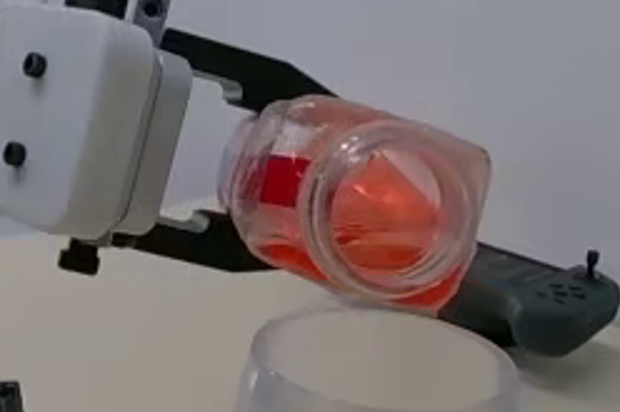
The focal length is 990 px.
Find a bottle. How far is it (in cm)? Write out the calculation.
Pixel: (353, 196)
Edge pixels: (225, 159), (476, 237)
Apparent size = sqrt((476 - 225)^2 + (237 - 159)^2) = 263 px
Real size ≈ 6.9 cm
Depth = focal length * real size / apparent size = 990 * 6.9 / 263 = 26.0 cm
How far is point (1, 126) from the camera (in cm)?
23.4
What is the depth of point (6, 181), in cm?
23.4
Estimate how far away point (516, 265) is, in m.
0.662
